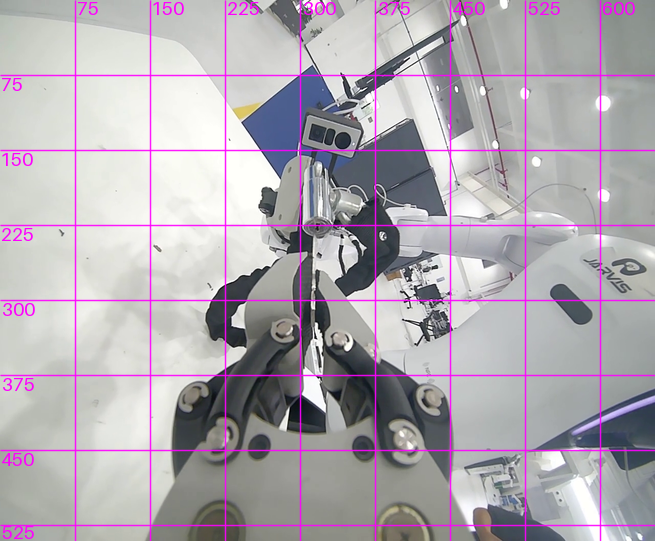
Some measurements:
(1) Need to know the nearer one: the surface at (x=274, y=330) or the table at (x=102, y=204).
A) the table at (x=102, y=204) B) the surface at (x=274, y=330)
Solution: B) the surface at (x=274, y=330)
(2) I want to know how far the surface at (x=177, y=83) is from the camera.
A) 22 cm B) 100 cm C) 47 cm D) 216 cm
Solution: C) 47 cm
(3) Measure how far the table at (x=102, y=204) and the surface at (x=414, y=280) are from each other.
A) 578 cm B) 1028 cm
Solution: A) 578 cm
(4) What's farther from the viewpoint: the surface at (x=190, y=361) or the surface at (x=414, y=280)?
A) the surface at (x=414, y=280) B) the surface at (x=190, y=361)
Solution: A) the surface at (x=414, y=280)
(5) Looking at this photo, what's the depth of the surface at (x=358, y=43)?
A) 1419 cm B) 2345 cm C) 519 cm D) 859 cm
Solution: C) 519 cm
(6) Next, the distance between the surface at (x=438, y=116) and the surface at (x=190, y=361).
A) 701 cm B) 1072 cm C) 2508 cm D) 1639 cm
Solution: A) 701 cm
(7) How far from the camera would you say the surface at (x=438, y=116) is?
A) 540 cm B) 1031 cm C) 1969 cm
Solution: A) 540 cm
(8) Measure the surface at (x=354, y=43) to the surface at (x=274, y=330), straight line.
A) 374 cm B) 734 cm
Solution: B) 734 cm
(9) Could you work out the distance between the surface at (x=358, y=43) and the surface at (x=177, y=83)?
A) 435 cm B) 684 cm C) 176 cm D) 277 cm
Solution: B) 684 cm
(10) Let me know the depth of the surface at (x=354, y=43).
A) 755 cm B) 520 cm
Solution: B) 520 cm
